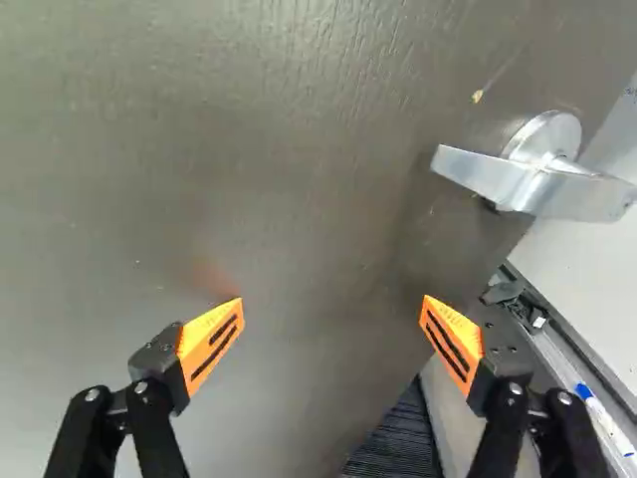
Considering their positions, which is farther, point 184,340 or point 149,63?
point 184,340

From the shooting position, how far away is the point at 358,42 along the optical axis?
107 millimetres

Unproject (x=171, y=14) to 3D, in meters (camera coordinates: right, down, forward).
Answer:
(-0.062, -0.093, 0.090)

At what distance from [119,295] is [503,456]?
8.00 inches

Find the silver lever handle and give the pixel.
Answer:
(537, 179)

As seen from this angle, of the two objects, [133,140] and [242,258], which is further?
[242,258]

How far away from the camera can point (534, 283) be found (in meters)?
0.628

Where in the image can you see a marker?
(602, 419)

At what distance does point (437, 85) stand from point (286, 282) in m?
0.145

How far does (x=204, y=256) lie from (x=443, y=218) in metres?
0.158

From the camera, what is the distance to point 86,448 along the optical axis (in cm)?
7.9

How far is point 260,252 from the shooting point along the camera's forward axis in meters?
0.151

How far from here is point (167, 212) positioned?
0.417ft

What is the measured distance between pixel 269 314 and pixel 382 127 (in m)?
0.144

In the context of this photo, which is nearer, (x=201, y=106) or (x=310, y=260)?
(x=201, y=106)

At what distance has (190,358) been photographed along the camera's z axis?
0.403 feet

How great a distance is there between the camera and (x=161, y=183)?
0.392ft

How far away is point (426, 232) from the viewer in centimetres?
16.6

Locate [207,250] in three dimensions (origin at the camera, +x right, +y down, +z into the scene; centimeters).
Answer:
(-7.3, 0.1, 14.3)
